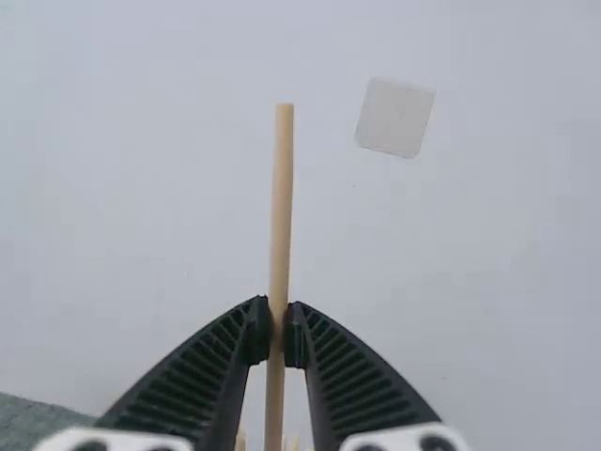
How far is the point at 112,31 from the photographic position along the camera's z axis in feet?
1.25

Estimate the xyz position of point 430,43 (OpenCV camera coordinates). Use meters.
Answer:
(0.100, -0.151, 0.352)

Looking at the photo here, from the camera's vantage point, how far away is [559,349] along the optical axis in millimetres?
390

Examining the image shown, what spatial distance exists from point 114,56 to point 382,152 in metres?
0.26

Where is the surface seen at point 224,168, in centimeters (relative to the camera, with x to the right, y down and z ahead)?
(-7.9, -5.3, 39.3)

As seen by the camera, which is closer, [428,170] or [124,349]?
[428,170]

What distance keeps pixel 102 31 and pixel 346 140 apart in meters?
0.24

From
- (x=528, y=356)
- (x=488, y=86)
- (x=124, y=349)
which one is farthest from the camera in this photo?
(x=124, y=349)

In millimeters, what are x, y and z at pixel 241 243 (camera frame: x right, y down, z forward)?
(-66, 17, 406)

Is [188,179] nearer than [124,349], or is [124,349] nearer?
[188,179]

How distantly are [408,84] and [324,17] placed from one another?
90mm

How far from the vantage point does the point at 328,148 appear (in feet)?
1.24

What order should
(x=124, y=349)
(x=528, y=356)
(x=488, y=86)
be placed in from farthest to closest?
(x=124, y=349) → (x=528, y=356) → (x=488, y=86)

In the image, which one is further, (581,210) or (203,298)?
(203,298)

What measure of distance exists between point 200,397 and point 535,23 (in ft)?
1.25

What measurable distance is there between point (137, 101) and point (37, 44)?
0.11 m

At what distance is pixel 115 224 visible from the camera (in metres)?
0.42

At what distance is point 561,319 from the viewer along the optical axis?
0.38 metres

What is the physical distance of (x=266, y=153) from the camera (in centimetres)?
38.5

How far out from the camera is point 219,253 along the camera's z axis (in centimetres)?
41.1

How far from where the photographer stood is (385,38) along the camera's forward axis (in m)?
0.36

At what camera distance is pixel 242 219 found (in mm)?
400

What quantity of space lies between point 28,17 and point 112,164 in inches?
6.02
